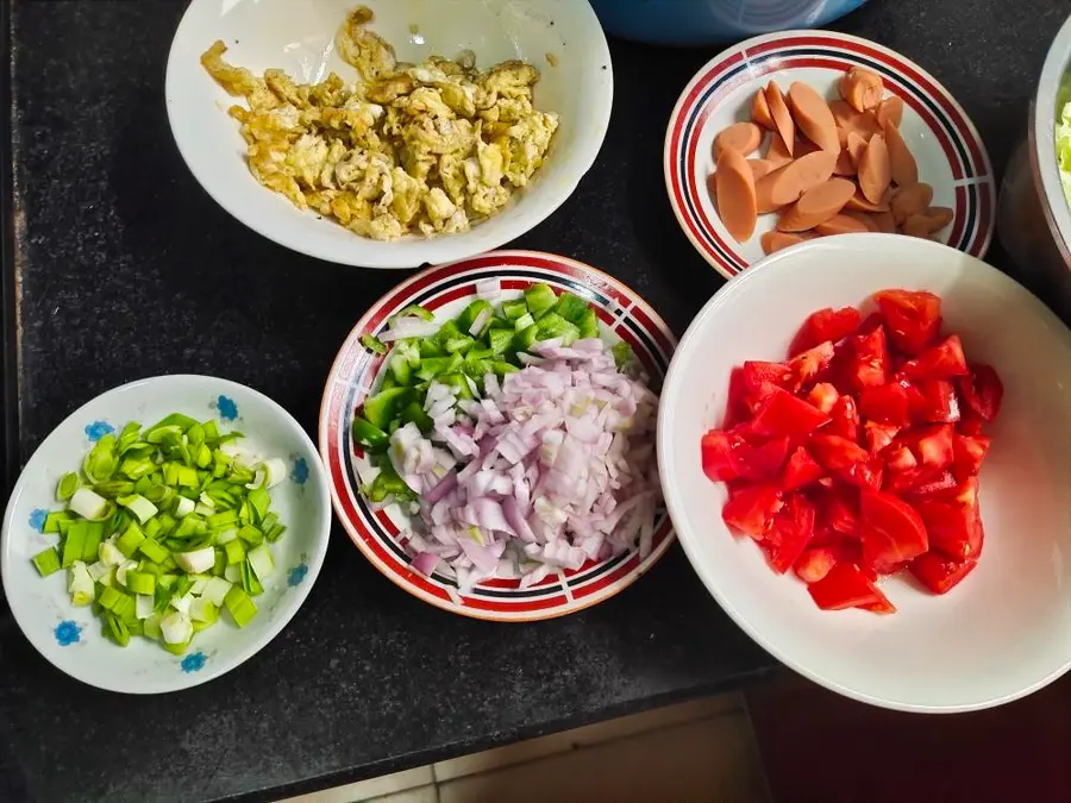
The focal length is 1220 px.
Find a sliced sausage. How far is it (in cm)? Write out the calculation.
Location: (736, 195)
Edge pixels: (730, 150), (743, 242)
Size in the image = √((743 − 730)² + (242 − 150)²) = 93 px
Actual size ≈ 4.9 cm
Depth = focal length × actual size ÷ size in the image = 1220 × 4.9 ÷ 93 = 64.3 cm
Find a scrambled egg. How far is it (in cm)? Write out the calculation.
Location: (390, 135)
Edge pixels: (230, 113), (544, 149)
Size in the image = √((544 − 230)² + (149 − 113)²) = 316 px
Actual size ≈ 16.4 cm
Depth = focal length × actual size ÷ size in the image = 1220 × 16.4 ÷ 316 = 63.3 cm
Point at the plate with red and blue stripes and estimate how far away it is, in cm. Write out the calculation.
Location: (821, 71)
Edge pixels: (669, 126), (983, 145)
Size in the image = √((983 − 669)² + (145 − 126)²) = 315 px
Actual size ≈ 17.1 cm
Depth = focal length × actual size ÷ size in the image = 1220 × 17.1 ÷ 315 = 66.2 cm
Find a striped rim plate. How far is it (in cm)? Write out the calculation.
Location: (390, 519)
Edge pixels: (455, 612), (512, 251)
Size in the image = √((512 − 455)² + (612 − 251)²) = 365 px
Actual size ≈ 18.1 cm
Depth = focal length × actual size ÷ size in the image = 1220 × 18.1 ÷ 365 = 60.5 cm
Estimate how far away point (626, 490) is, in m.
0.60
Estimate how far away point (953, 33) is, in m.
0.71
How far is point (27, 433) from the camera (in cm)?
63.2
